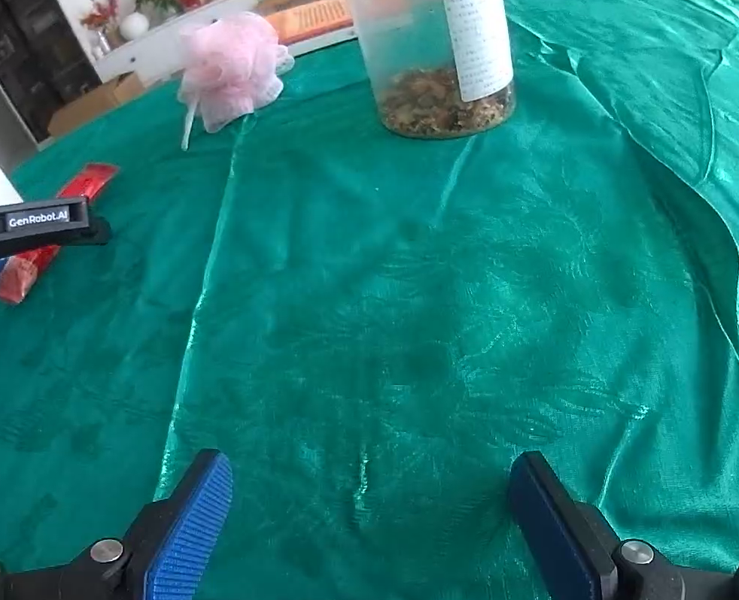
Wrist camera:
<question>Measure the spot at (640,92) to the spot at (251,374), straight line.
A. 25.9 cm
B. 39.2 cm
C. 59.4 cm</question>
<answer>A</answer>
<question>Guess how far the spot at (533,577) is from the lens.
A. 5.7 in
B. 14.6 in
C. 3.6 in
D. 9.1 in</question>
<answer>C</answer>
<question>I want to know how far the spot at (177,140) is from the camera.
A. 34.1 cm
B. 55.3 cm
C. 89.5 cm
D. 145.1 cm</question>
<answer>A</answer>
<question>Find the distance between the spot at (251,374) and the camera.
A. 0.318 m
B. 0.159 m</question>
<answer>B</answer>
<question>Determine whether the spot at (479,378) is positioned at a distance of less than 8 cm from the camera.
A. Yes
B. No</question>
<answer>B</answer>
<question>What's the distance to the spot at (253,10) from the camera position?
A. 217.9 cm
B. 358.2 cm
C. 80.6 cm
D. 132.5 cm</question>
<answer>A</answer>
